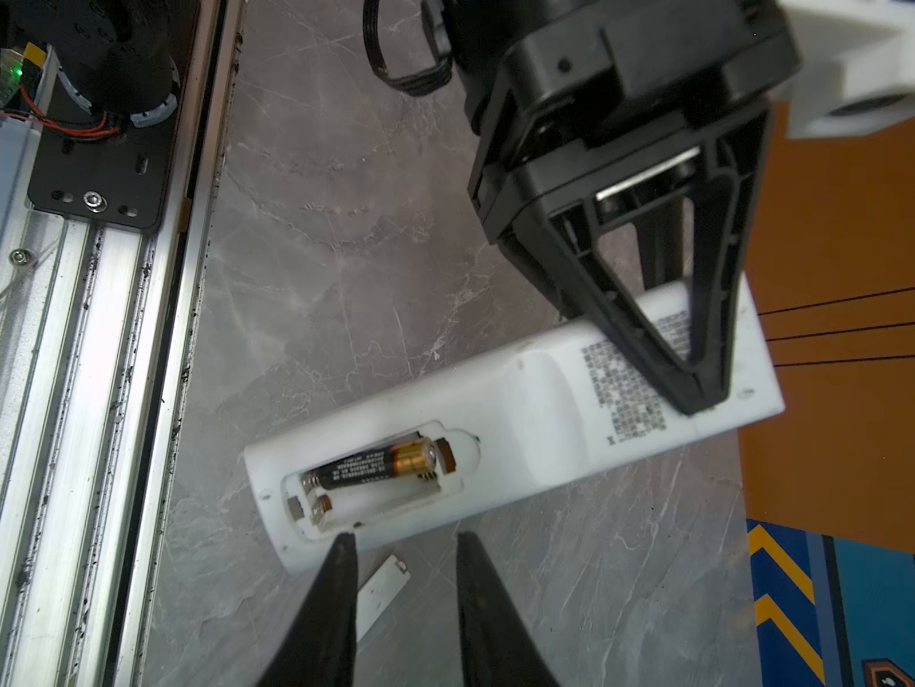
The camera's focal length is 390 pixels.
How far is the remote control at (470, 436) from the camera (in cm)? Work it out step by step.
Actual size ≈ 17.4 cm
Endpoints: (257, 508), (764, 338)
Apparent size = √((764 - 257)² + (508 - 338)²) = 535 px
Distance from the camera = focal length · actual size / apparent size = 390 · 17.4 / 535 = 12.7 cm
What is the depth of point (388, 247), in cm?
35.3
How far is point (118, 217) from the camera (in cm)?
26.0
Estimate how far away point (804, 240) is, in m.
0.539
